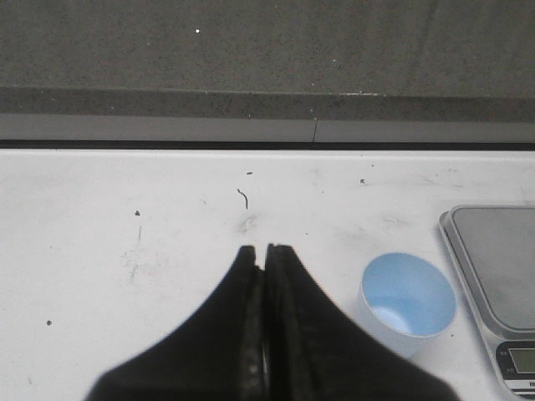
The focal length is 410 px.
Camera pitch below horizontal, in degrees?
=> 48
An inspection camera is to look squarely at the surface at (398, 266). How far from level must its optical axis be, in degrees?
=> 8
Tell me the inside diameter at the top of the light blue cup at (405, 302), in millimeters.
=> 70
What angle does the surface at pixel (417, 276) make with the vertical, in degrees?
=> 8
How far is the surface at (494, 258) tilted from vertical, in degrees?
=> 86
